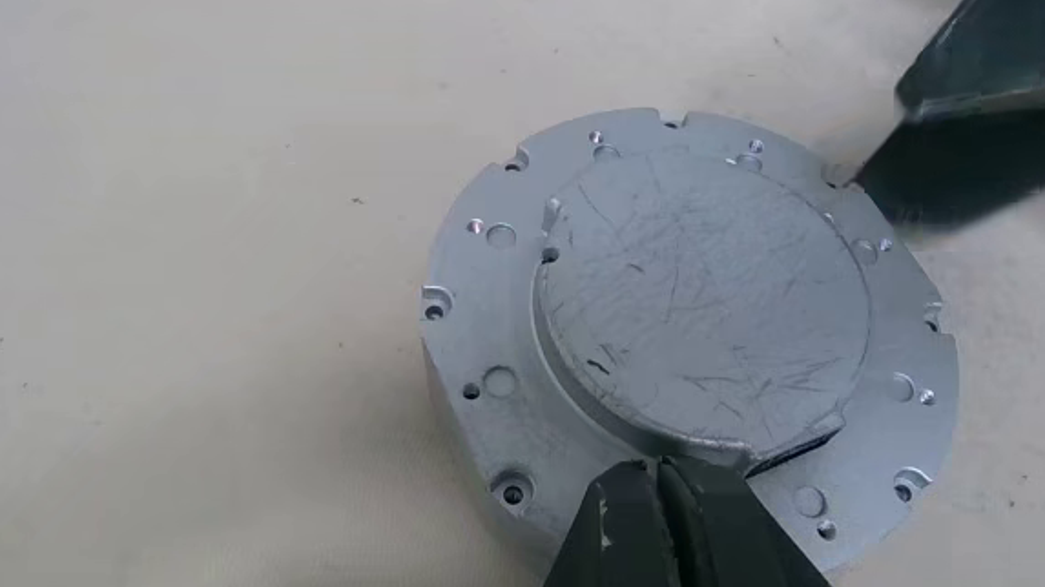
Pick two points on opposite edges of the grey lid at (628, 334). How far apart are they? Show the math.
True size ~ 9.1 cm
Opposite edges: (421, 326), (955, 347)
Size in pixels = sqrt((955 - 421)**2 + (347 - 326)**2) = 534 px
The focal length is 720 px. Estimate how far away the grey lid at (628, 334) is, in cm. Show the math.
Depth = focal length * true size / size in pixels = 720 * 9.1 / 534 = 12.3 cm
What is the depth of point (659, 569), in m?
0.070
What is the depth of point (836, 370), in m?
0.112
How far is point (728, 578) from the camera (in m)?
0.067
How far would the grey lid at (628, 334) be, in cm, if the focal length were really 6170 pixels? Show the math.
Depth = focal length * true size / size in pixels = 6170 * 9.1 / 534 = 105.1 cm
